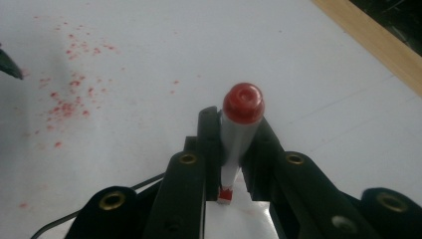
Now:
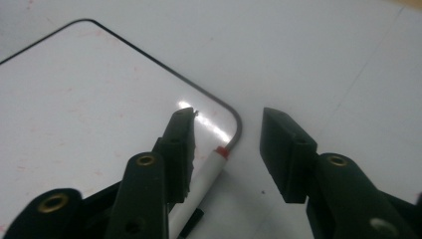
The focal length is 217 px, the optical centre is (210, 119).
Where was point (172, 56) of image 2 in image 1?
out of view
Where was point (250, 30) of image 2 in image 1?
out of view
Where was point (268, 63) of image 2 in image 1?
out of view
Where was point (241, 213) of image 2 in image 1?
out of view
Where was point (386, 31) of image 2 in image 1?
out of view
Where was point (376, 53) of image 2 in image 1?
out of view
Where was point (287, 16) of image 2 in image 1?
out of view
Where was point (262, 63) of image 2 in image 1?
out of view
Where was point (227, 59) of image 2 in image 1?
out of view
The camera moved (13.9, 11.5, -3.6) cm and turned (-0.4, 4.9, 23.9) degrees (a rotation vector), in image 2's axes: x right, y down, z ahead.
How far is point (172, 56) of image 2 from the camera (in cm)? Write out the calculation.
Match in image 1: out of view, so can't triangulate
Depth: about 18.7 cm
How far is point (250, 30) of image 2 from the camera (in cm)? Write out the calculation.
Match in image 1: out of view, so can't triangulate
Depth: about 20.1 cm
